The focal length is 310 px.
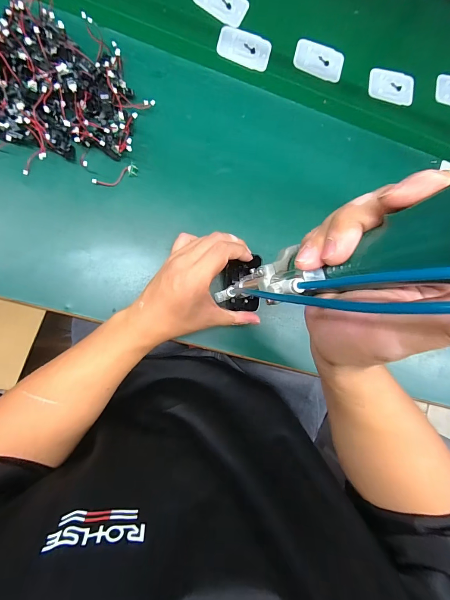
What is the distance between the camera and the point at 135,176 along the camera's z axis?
1.252 ft

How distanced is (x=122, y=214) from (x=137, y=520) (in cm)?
31.5

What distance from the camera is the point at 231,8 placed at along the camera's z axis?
1.316 feet

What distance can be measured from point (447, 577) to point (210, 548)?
0.180 metres

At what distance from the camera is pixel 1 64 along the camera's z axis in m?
0.325

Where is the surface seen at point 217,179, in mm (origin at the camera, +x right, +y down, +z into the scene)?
(-10, -152, 391)

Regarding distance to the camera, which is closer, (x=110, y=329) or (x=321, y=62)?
(x=110, y=329)

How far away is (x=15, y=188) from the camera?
36.5 centimetres

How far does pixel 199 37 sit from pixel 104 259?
313 millimetres

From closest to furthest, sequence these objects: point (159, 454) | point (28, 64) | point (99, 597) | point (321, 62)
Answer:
point (99, 597) < point (159, 454) < point (28, 64) < point (321, 62)

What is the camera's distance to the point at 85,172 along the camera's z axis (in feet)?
1.219

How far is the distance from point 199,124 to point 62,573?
1.426 feet

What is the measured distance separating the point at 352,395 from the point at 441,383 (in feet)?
1.080

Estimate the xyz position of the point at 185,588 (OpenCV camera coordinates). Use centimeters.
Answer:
(-2.1, 15.6, 16.7)

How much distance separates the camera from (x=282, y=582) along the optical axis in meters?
0.182

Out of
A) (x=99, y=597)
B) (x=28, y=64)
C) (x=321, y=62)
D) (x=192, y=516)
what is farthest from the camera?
(x=321, y=62)

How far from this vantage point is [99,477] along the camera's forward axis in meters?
0.257

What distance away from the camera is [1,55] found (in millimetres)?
319

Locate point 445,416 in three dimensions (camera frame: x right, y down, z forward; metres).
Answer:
(0.891, 0.471, 1.244)

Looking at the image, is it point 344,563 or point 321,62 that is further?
point 321,62

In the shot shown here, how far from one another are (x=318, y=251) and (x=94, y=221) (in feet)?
0.972

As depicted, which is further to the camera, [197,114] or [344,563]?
[197,114]

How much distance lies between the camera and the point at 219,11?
401 millimetres
